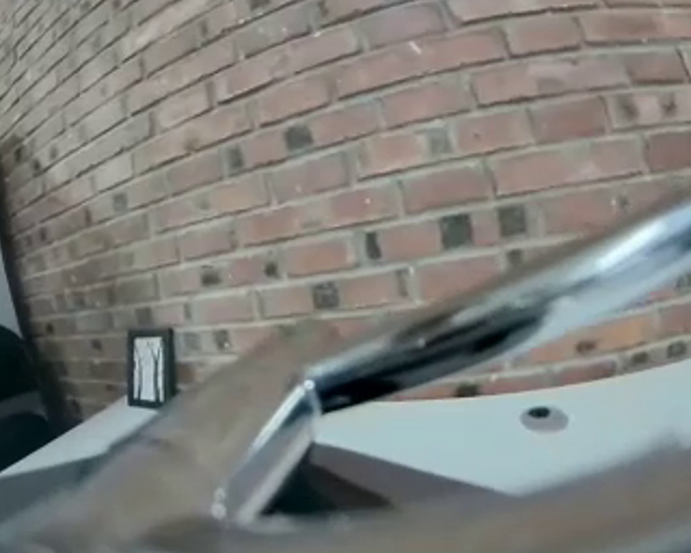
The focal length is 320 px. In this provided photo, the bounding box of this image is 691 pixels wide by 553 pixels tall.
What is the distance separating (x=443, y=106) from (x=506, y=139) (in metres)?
0.09

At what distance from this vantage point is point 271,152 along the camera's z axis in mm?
454

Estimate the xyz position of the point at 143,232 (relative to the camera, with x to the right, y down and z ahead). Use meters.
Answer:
(-0.356, -0.082, 0.504)

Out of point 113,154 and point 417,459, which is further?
point 113,154

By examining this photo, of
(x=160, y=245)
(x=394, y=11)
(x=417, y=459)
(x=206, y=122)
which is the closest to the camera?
(x=417, y=459)

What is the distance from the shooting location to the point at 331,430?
431 millimetres

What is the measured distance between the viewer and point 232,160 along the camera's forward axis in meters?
0.46

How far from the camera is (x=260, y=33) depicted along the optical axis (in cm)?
41.8

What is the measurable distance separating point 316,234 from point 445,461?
1.080 ft

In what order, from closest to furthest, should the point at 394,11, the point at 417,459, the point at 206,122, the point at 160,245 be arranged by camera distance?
the point at 417,459 < the point at 394,11 < the point at 206,122 < the point at 160,245

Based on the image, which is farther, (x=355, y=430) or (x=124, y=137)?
(x=124, y=137)

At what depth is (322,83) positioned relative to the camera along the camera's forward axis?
0.43 m

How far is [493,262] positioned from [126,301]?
0.63 metres

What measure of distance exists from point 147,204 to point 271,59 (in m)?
0.32

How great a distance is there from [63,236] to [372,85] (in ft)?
2.25

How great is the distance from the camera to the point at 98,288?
1.784 ft

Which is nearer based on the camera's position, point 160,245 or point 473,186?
point 473,186

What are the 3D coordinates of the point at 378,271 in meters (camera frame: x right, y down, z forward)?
(0.046, -0.007, 0.469)

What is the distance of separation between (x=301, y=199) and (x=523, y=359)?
38.8cm

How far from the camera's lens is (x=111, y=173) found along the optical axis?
490 mm

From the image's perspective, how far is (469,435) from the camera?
1.276ft

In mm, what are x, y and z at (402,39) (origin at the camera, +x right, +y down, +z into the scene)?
(97, -314, 405)

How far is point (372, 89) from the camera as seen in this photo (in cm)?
42.5
